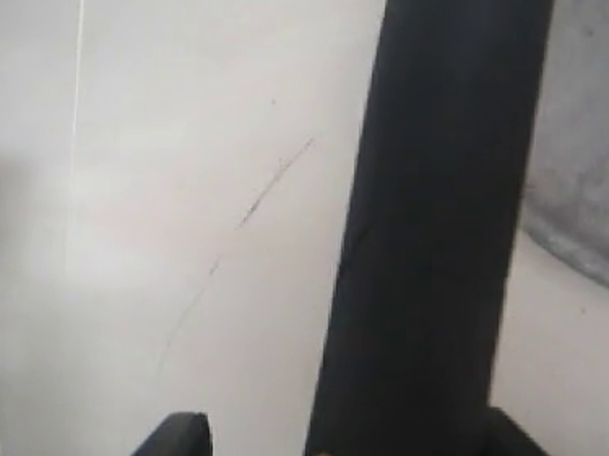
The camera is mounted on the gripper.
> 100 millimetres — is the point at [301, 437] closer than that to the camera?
no
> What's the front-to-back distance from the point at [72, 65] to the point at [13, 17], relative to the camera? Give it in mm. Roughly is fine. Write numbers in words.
two hundred seventy-six millimetres
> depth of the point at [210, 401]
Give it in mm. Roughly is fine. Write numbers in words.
three hundred fifty-one millimetres
